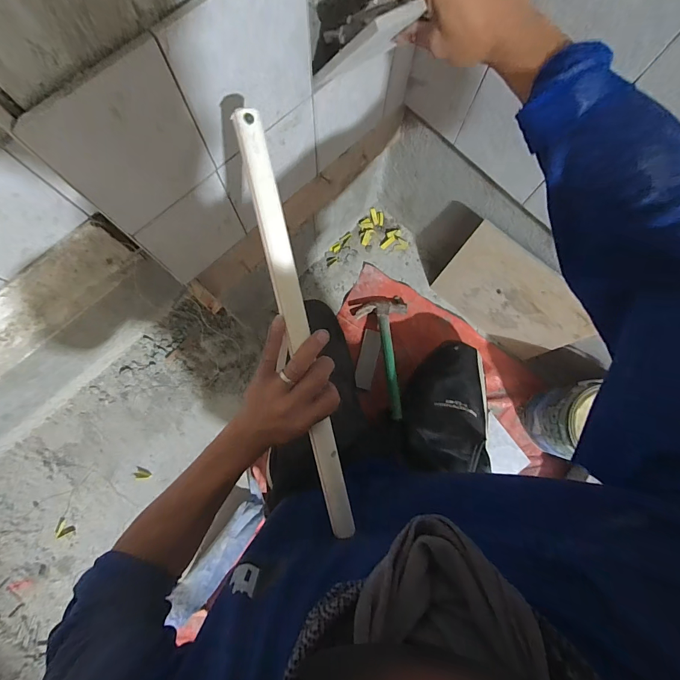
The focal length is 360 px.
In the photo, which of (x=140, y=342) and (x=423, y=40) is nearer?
(x=423, y=40)

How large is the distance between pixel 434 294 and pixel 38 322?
2.756 feet

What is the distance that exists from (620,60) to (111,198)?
51.5 cm

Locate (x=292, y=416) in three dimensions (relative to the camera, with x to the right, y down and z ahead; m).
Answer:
(-0.046, 0.075, 0.351)

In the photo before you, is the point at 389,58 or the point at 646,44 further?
the point at 389,58

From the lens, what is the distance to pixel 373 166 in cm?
76.6

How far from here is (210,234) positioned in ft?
1.61

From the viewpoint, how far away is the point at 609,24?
0.34 metres

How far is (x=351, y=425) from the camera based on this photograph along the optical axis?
680 mm

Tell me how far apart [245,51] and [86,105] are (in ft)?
0.48

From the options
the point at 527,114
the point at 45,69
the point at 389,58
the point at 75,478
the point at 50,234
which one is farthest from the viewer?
the point at 75,478

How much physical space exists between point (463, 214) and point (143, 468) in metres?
0.92

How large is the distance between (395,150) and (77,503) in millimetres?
1075

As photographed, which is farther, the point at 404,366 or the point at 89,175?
the point at 404,366

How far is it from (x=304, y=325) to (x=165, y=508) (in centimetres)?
23.8

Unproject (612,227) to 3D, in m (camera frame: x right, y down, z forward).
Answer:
(0.223, -0.092, 0.293)

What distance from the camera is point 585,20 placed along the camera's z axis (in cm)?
35.4

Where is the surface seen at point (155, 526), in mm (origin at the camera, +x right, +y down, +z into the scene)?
(-191, 193, 371)

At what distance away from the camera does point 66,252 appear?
0.57 m

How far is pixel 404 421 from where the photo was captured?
0.71 m

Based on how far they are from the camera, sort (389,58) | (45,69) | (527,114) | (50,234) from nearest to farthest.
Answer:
(45,69) < (527,114) < (389,58) < (50,234)

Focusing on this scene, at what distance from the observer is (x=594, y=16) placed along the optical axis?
1.139ft

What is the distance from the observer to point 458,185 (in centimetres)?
68.8
